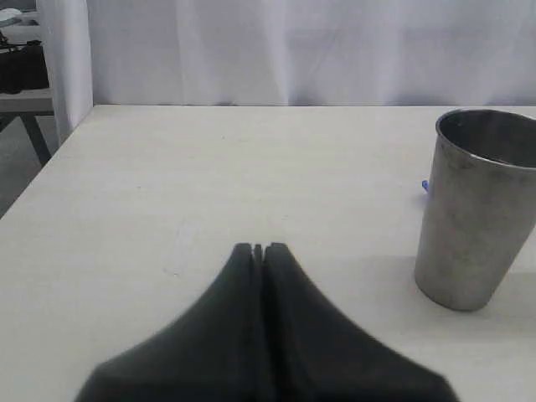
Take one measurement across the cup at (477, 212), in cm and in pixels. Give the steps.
Actual size ≈ 15.8 cm
Edge pixels: (468, 310), (488, 109)
Size in the image = √((488 − 468)² + (310 − 109)²) = 202 px
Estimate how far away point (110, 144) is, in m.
0.570
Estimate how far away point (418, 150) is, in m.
0.551
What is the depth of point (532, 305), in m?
0.337
